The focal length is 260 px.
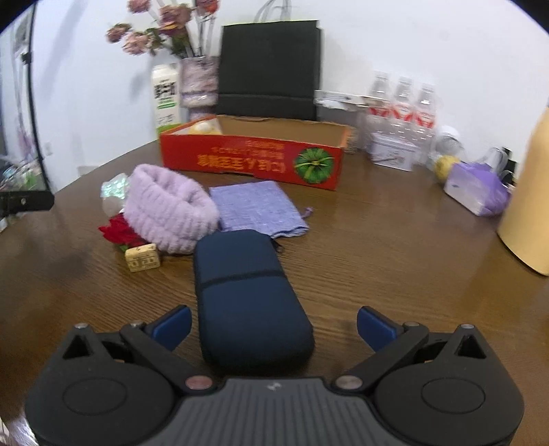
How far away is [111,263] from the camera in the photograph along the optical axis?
0.751 feet

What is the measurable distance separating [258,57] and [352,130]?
0.290 meters

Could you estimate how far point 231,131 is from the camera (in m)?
0.592

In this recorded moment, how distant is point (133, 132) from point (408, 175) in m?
0.972

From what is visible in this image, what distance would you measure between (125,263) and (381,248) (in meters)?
0.277

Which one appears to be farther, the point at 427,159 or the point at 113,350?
the point at 427,159

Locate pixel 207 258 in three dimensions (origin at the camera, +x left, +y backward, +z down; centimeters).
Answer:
(4.7, -17.5, 0.7)

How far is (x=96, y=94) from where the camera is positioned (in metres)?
0.758

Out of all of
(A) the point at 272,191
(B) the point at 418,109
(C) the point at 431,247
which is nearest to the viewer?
(C) the point at 431,247

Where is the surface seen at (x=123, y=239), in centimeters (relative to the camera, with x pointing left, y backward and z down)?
(14.8, -21.7, -0.7)

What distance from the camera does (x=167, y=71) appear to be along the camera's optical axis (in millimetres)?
526

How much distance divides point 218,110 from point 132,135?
1.651ft

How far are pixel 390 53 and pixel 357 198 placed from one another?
1.536 ft

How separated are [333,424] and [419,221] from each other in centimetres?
35.4

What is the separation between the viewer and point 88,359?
0.054 meters

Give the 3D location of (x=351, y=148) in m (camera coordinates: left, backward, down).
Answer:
(-0.184, -0.563, -0.238)

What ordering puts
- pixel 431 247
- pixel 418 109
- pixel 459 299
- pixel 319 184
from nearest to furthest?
pixel 459 299 < pixel 431 247 < pixel 319 184 < pixel 418 109

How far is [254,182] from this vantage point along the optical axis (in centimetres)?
39.5

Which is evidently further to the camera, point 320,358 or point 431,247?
point 431,247

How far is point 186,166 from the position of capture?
0.428 meters

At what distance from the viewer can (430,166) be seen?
555 millimetres

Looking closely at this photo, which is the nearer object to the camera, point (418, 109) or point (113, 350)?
point (113, 350)

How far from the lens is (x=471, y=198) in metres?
0.365
